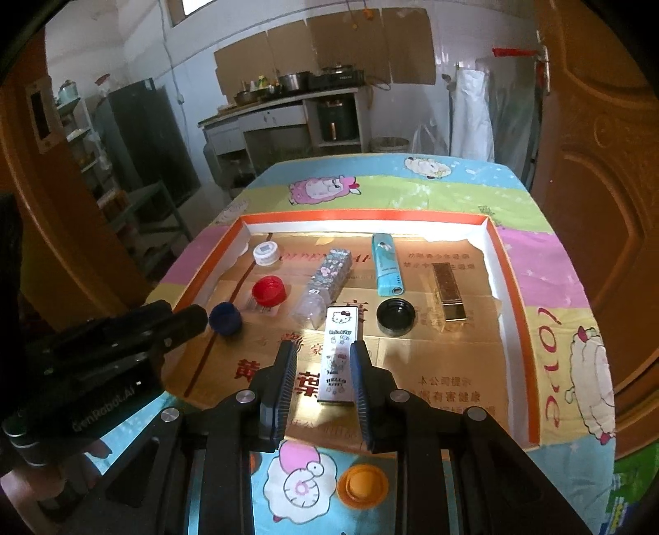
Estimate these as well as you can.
Query: The gripper is over the white cap at (266, 253) and must go to the teal lighter. Which way across the image should it move, left or right?
Result: Right.
Query: A gripper sweeps horizontally across the image from the right edge to the left edge. Which does it pass first, the teal lighter or the red cap at (268, 292)?
Result: The teal lighter.
